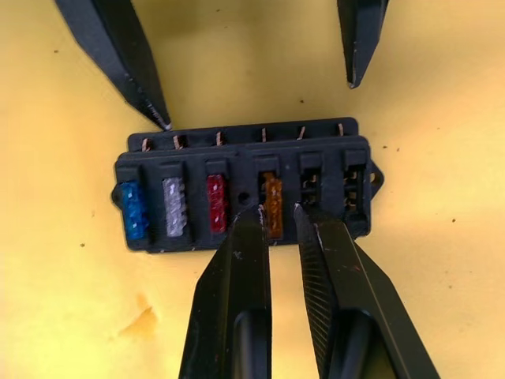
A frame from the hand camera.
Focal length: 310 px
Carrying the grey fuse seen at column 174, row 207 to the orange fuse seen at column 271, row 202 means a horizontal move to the right in the frame.
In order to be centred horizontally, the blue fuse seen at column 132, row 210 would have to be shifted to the right.
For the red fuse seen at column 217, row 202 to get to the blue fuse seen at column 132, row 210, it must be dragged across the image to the left.
